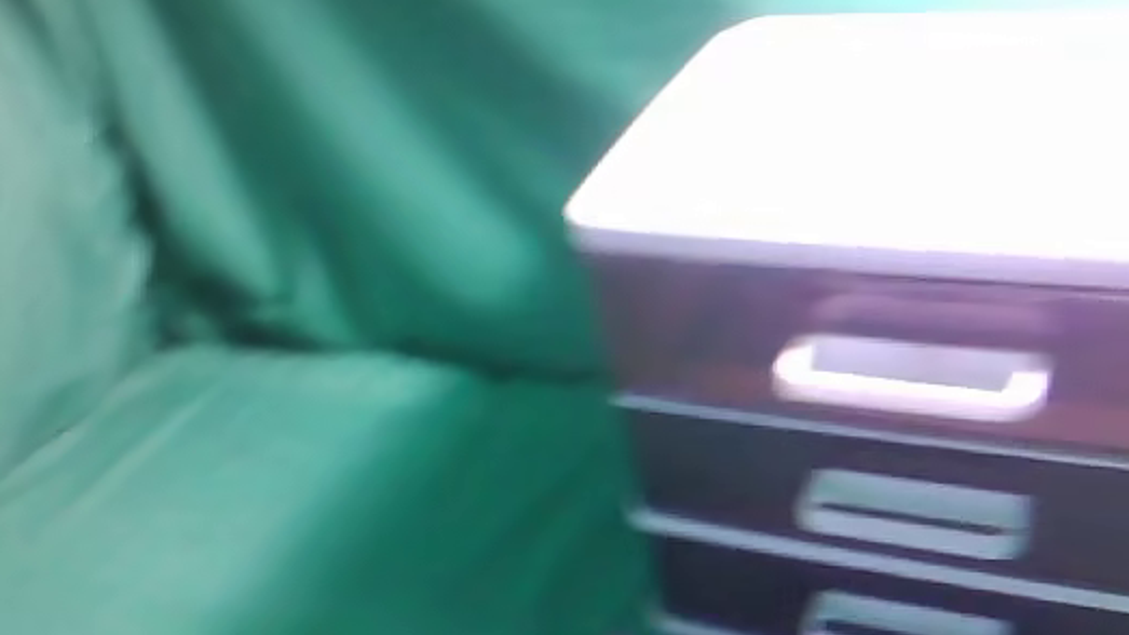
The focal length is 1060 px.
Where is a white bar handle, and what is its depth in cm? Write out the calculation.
Pixel: (909, 374)
Edges: (773, 365), (1048, 390)
Size in the image = √((1048 − 773)² + (390 − 365)²) = 276 px
True size ≈ 11.4 cm
Depth = focal length × true size ÷ size in the image = 1060 × 11.4 ÷ 276 = 43.8 cm
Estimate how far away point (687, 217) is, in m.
0.487
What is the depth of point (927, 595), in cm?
55.1
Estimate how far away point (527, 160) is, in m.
0.758
